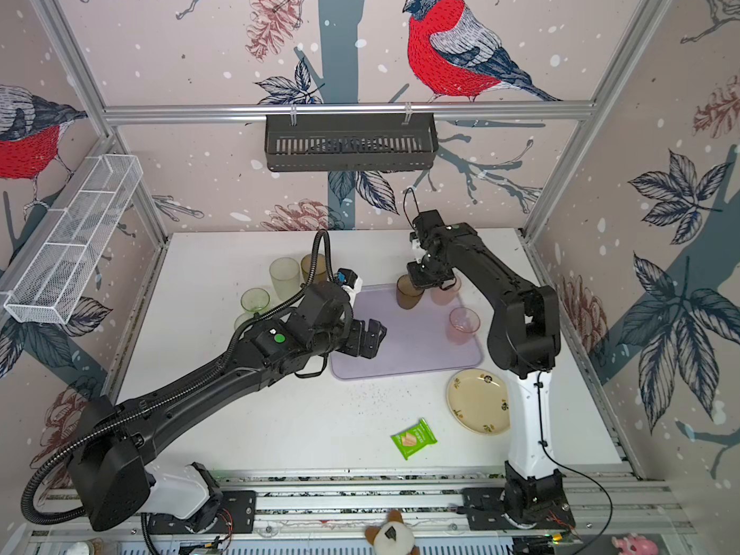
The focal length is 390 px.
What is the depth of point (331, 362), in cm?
93.8
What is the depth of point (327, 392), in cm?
90.1
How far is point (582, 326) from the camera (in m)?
1.022
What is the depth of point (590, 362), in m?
0.994
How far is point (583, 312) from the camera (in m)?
1.011
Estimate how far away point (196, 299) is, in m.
1.076
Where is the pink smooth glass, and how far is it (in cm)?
(459, 331), 92.2 cm
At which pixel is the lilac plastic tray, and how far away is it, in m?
(417, 339), 0.985 m
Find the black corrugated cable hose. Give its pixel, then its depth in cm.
(302, 291), 58.6 cm
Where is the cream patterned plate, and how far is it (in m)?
(477, 399), 0.873 m
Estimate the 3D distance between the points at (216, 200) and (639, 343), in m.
1.119
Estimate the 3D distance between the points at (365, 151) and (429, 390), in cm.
64.1
